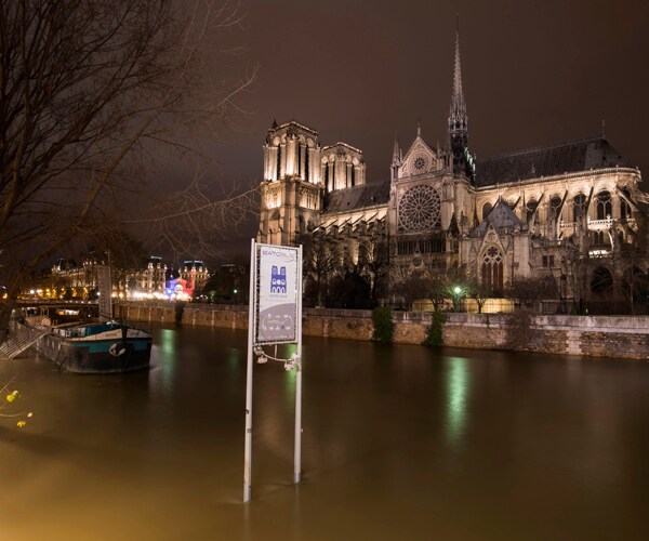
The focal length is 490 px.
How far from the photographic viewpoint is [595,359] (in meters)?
24.4

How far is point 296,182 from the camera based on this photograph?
7206 centimetres

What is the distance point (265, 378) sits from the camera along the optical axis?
19.2m

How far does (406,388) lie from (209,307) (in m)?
39.8

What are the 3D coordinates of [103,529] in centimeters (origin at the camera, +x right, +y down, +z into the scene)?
(-278, 326, 622)

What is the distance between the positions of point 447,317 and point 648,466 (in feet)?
70.5

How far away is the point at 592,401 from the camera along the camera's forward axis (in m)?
14.9

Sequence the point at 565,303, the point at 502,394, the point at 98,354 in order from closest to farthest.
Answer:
the point at 502,394
the point at 98,354
the point at 565,303

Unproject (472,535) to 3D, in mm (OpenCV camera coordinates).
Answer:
(1882, 3371, 6301)

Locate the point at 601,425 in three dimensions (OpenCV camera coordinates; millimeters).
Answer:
(6866, 3841, 12234)

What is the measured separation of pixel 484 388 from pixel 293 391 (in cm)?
651

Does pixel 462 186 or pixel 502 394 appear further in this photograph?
pixel 462 186

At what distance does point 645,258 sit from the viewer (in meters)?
35.5

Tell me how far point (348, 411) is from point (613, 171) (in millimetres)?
45587

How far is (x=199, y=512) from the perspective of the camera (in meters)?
6.70

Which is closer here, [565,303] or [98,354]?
[98,354]

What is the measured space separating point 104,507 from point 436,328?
1017 inches

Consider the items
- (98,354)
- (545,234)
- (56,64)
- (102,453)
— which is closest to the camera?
(56,64)

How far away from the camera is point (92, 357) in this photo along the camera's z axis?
19.8 meters

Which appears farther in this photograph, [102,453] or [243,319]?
[243,319]

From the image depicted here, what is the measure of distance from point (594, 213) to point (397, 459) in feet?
150

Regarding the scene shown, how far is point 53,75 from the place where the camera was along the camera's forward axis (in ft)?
11.0

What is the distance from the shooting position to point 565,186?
5053 centimetres
